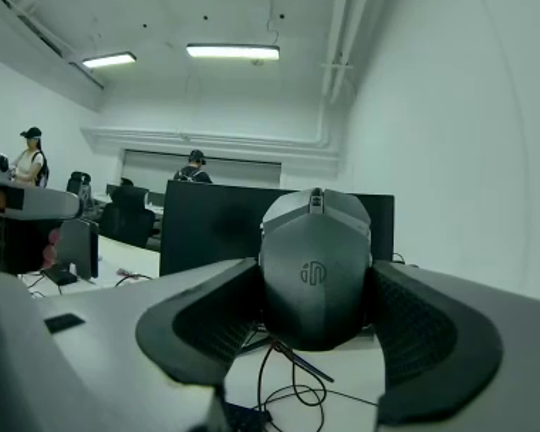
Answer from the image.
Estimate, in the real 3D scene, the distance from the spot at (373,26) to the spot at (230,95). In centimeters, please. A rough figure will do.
My estimate is 249 cm.
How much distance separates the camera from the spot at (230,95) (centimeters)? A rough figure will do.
Somewhere near 329 cm.
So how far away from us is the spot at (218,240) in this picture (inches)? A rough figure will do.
Roughly 22 in from the viewpoint.
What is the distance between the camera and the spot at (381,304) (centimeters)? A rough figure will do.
Looks like 8 cm.
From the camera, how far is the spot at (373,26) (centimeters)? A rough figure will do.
That's 155 cm.
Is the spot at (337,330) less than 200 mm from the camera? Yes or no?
Yes
